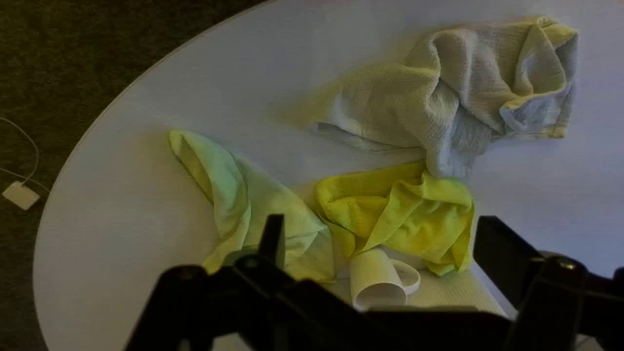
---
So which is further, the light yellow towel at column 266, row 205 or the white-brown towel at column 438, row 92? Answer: the light yellow towel
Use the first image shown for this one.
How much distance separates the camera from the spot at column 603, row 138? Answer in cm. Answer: 53.8 centimeters
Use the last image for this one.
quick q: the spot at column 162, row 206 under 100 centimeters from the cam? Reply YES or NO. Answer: YES
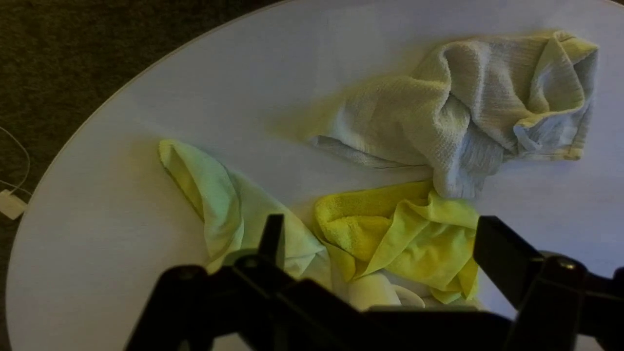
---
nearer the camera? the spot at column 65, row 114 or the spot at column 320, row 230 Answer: the spot at column 320, row 230
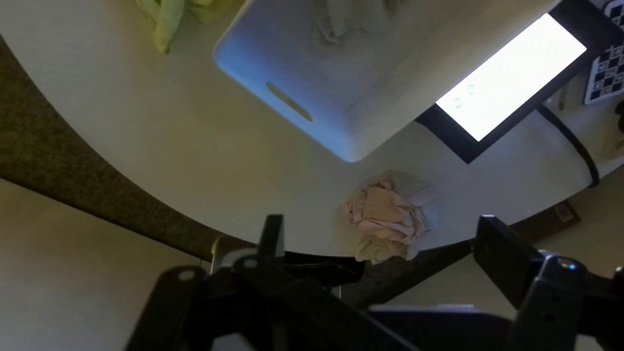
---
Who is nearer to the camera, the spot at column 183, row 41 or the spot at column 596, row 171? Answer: the spot at column 183, row 41
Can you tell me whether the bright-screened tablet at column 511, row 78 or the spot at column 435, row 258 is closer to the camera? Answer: the bright-screened tablet at column 511, row 78
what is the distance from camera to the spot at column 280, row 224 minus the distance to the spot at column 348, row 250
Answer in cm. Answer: -90.4 centimeters
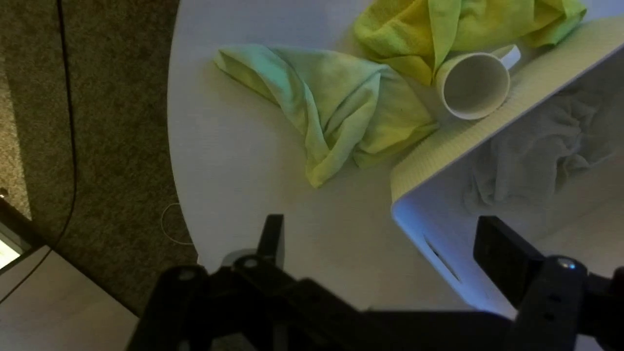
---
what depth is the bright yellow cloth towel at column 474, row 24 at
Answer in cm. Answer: 49.3 centimeters
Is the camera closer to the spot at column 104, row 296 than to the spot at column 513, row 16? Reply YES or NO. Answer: NO
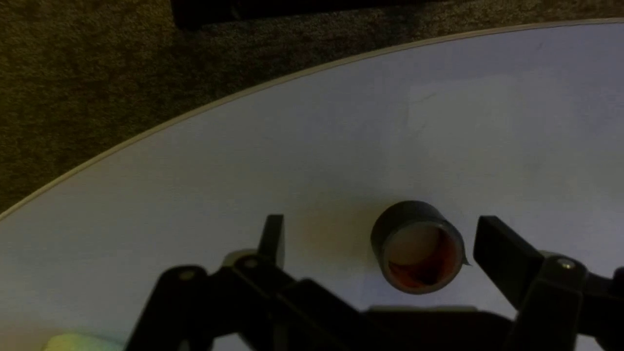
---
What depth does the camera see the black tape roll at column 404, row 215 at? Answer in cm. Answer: 20.4 centimeters
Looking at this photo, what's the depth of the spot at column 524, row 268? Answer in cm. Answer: 12.6 centimeters
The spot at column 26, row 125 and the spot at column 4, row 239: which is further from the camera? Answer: the spot at column 26, row 125
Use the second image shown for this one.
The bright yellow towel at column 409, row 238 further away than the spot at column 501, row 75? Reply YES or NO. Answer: YES
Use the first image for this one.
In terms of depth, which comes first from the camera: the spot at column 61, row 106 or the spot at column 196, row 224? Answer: the spot at column 196, row 224
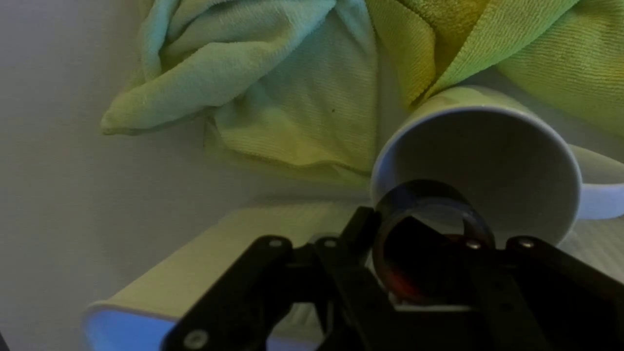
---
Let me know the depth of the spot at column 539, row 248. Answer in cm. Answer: 11.9 centimeters
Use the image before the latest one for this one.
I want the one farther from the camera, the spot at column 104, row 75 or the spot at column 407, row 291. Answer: the spot at column 104, row 75
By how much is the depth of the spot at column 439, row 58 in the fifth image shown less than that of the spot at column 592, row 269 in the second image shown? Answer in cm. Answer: 40.6 centimeters
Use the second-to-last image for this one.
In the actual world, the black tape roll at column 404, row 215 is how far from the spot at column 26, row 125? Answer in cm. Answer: 108.6 centimeters
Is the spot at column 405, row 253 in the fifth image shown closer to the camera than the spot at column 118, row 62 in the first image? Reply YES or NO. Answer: YES
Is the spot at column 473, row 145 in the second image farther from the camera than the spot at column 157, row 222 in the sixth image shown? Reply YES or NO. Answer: YES
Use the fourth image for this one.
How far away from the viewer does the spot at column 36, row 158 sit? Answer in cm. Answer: 152.5 centimeters
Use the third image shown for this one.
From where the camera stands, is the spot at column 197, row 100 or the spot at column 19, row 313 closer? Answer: the spot at column 197, row 100
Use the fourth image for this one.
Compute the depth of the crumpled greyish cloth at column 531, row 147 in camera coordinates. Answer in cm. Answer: 55.6 centimeters
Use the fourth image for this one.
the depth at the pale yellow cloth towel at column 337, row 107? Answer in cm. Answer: 54.7 centimeters
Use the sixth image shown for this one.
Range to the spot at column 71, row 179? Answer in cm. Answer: 38.9 centimeters
